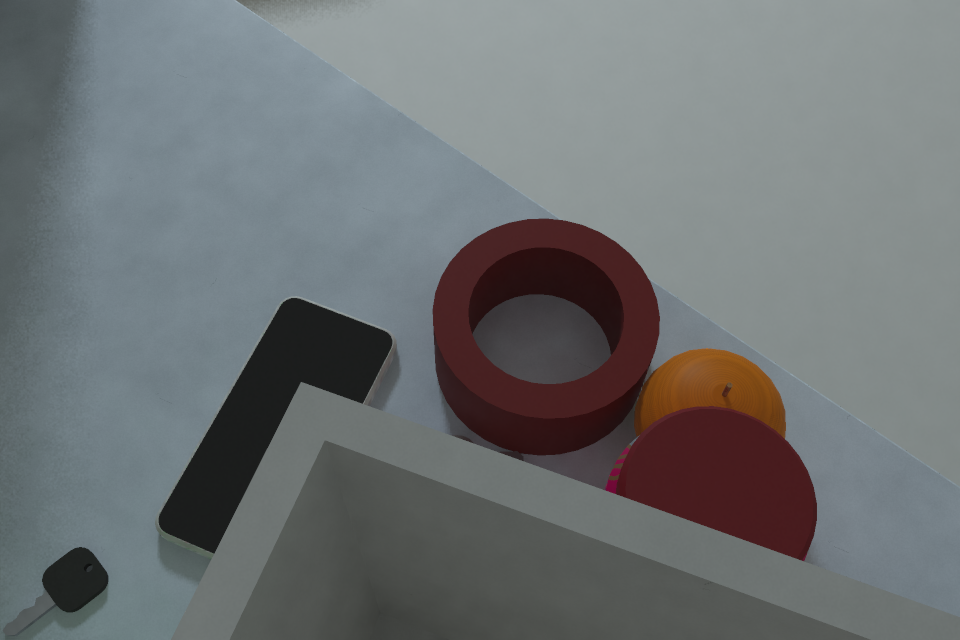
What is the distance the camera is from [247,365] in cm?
52.5

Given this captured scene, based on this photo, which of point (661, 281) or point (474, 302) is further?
point (661, 281)

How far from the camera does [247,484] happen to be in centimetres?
49.5

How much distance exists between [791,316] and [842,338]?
0.08 meters

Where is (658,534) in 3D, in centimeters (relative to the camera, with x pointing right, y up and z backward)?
(4.7, -5.7, -27.0)

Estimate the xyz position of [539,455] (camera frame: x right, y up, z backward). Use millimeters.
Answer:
(30, -68, -513)

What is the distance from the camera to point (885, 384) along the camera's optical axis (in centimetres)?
142.1

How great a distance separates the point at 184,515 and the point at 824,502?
1.024 ft

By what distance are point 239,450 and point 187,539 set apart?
4.9 cm

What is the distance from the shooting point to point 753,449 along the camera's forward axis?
1.229ft

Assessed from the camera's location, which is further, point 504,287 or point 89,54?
point 89,54

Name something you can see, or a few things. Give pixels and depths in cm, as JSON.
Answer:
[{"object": "key", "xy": [64, 588], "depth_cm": 47.4}]

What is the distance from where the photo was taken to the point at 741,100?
1.66 meters

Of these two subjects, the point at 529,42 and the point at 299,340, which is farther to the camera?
the point at 529,42

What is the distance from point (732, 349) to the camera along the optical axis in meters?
0.54

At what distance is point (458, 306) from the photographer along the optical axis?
1.634ft

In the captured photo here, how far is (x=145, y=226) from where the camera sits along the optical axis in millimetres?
574

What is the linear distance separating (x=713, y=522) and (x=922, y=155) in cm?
143.2
